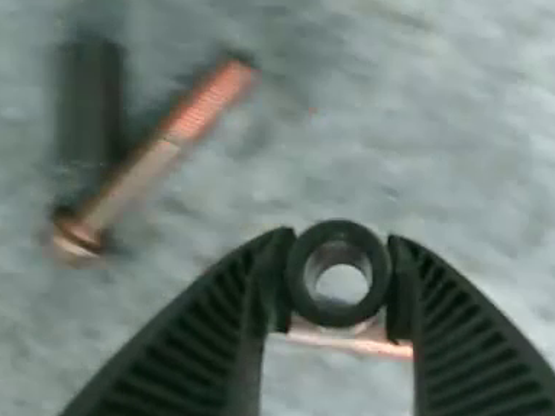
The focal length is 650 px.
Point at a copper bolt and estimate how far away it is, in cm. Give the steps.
Pixel: (76, 231)
Edge pixels: (58, 253), (254, 70)
Apparent size = √((254 - 58)² + (253 - 70)²) = 268 px
True size ≈ 7.8 cm
Depth = focal length × true size / apparent size = 650 × 7.8 / 268 = 18.9 cm
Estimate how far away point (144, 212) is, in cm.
19.1
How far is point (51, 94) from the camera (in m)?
0.191
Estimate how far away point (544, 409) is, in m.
0.083
